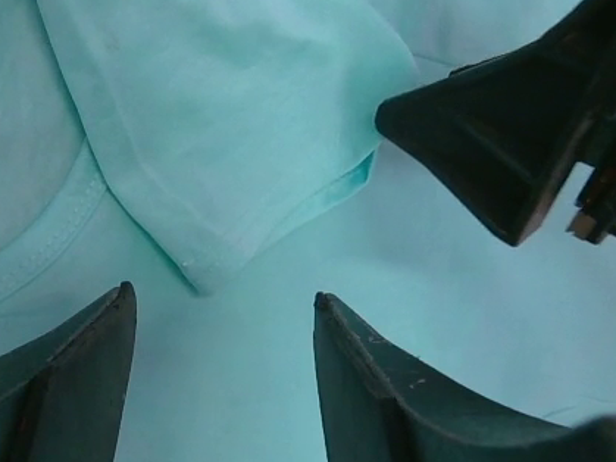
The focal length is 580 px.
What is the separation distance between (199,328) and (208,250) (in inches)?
1.29

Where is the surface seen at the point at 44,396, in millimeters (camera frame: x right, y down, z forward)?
(-39, 25, 81)

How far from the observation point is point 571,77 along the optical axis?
18.2cm

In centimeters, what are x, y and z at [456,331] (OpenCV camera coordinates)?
(8.6, 5.9, 34.9)

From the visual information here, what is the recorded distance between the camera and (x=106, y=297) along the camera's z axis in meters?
0.13

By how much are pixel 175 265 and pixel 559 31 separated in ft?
0.51

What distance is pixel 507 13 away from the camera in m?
0.37

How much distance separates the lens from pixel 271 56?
0.25m

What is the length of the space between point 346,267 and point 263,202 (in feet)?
0.19

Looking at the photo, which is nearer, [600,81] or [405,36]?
[600,81]

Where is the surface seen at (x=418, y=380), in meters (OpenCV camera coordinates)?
(0.017, 0.023, 0.091)

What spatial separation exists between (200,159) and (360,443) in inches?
6.46

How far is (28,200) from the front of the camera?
0.629ft

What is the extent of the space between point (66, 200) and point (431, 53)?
0.21 metres

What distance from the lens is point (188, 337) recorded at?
233 mm

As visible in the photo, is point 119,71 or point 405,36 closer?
point 119,71

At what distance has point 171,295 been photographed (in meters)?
0.23

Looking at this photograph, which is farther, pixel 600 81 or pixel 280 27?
pixel 280 27

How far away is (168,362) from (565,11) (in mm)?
361

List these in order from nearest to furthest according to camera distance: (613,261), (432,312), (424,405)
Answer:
(424,405)
(432,312)
(613,261)

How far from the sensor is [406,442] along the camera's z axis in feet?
0.22

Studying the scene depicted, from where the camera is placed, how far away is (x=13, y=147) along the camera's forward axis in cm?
18.8

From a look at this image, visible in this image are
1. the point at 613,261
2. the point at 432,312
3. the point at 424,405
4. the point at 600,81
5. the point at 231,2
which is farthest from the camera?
the point at 613,261
